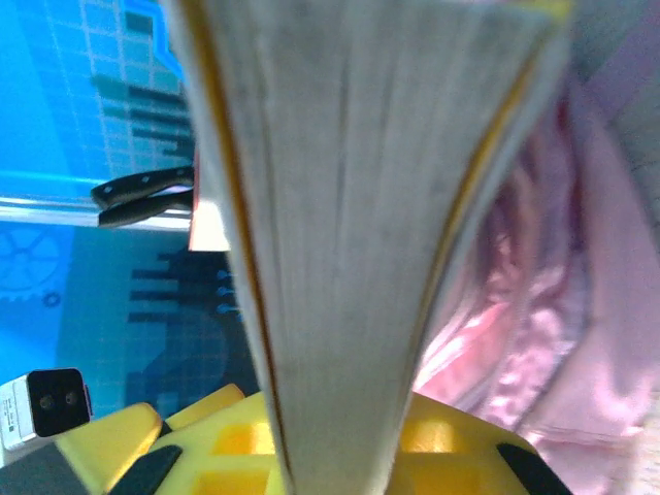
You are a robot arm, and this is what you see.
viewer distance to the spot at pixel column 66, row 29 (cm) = 46.7
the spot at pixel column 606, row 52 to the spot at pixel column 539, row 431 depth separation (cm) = 3.5
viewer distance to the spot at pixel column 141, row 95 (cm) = 56.6
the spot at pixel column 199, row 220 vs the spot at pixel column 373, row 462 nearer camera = spot at pixel column 373, row 462
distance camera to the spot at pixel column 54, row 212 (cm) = 74.2
